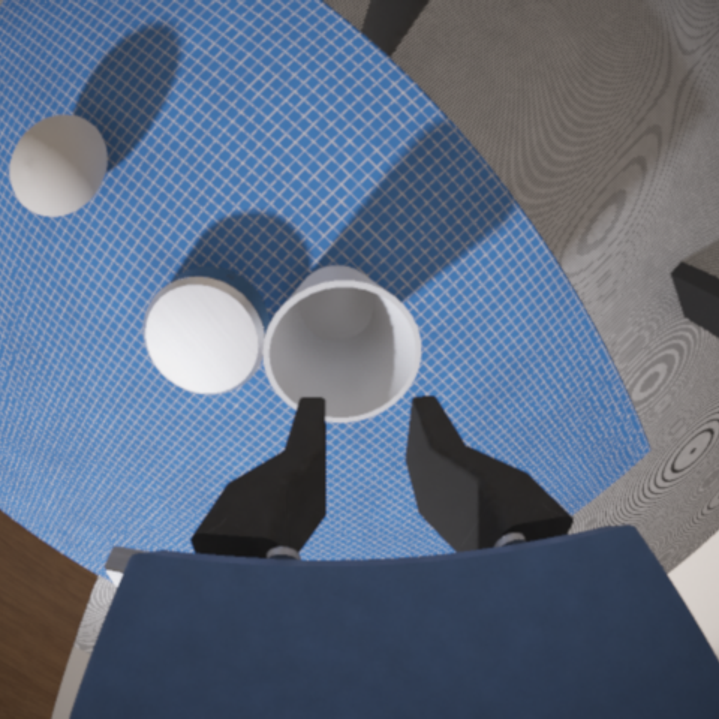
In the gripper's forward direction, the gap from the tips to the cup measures 16.7 cm.
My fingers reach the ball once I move 16.2 cm to the left, 9.5 cm up and 10.6 cm forward.
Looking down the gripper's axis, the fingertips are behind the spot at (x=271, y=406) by 17.8 cm.
